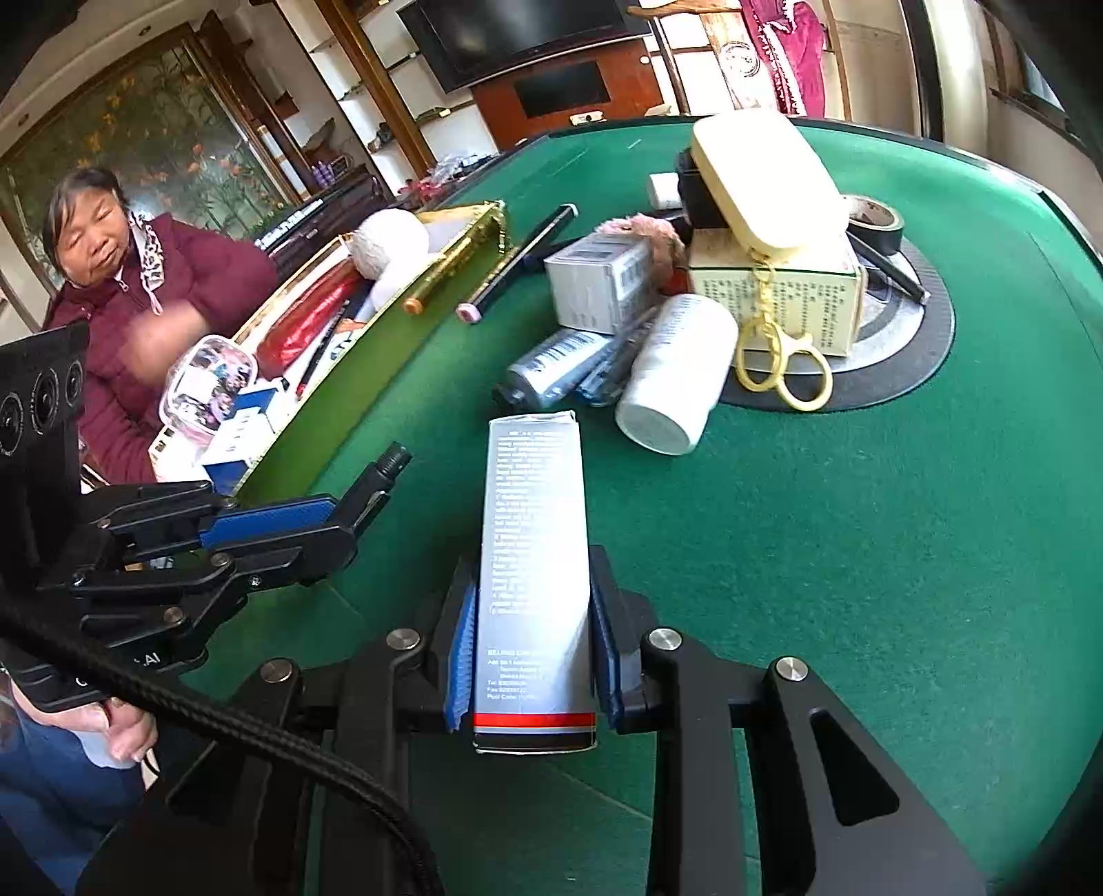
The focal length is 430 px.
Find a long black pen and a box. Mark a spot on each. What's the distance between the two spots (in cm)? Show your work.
Long black pen: pixel (507, 269), depth ≈ 25.9 cm
Box: pixel (534, 701), depth ≈ 7.8 cm
Difference across the image ≈ 17.2 cm
Depth difference = 25.9 - 7.8 = 18.1 cm
Straight-line distance = sqrt(difference across the image^2 + depth difference^2) = sqrt(17.2^2 + 18.1^2) = 25.0 cm
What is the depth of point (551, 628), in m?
0.088
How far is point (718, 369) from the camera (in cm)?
13.8
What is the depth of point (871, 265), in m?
0.162
